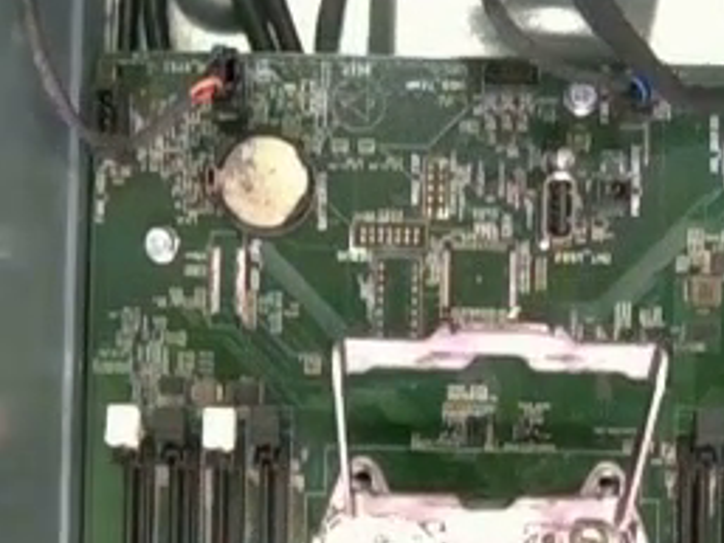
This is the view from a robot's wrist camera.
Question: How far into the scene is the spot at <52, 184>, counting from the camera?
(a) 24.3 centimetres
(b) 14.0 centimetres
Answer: a

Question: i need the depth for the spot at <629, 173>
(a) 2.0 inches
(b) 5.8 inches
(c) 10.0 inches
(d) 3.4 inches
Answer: c

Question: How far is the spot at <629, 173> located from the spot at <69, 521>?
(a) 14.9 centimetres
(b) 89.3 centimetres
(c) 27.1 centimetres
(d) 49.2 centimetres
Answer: a

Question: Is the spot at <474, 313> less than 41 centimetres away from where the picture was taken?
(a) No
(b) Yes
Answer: b

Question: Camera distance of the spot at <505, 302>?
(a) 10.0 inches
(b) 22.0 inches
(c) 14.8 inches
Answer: a

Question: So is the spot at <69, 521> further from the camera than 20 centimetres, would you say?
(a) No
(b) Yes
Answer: b

